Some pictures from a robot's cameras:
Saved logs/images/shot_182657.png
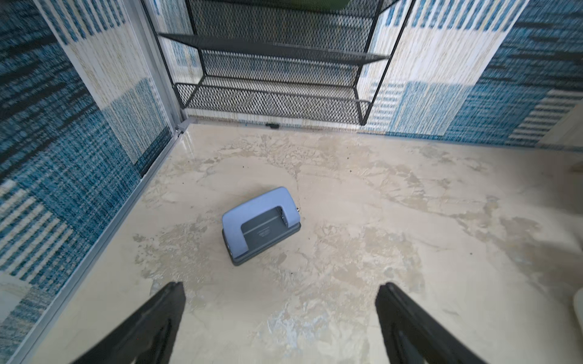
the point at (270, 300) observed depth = 23.5 cm
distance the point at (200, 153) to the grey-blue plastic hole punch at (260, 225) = 20.4 cm
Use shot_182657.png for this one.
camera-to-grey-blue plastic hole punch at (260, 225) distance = 28.3 cm
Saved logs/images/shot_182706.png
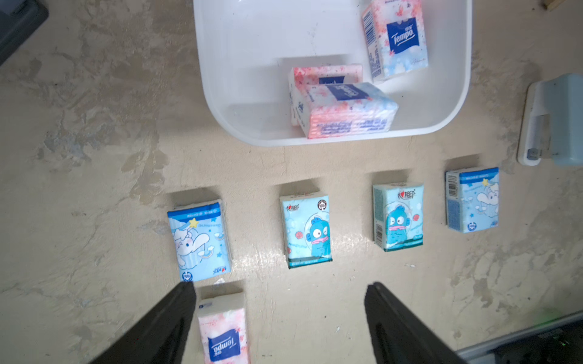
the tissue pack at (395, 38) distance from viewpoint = 21.1 cm
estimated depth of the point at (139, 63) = 20.5 cm
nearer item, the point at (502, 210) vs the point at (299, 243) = The point at (299, 243)
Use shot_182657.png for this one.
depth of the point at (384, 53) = 38.4 cm
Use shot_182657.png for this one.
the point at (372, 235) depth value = 29.1 cm
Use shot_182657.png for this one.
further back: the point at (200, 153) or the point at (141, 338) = The point at (200, 153)
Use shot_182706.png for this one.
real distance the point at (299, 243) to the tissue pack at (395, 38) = 22.4 cm
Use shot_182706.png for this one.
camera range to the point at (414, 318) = 7.2 cm
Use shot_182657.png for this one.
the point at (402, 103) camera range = 43.7 cm
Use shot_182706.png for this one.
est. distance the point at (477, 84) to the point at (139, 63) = 40.1 cm
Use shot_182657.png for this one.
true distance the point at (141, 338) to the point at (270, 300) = 18.7 cm
